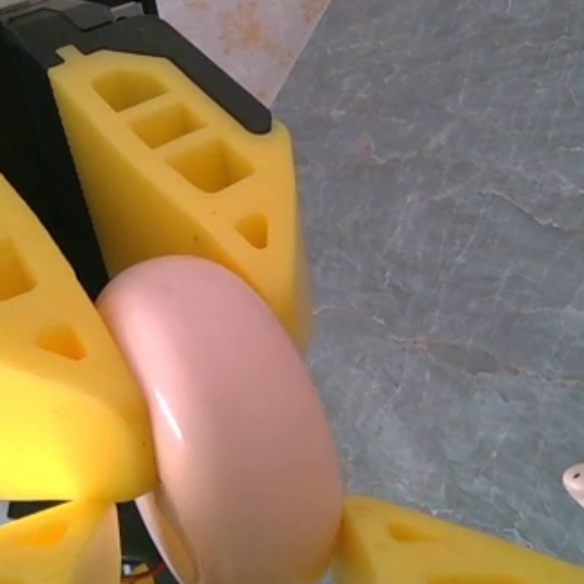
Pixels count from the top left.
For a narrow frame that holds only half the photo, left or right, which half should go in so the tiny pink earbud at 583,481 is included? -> Right
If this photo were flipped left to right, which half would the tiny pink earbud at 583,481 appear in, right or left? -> Left
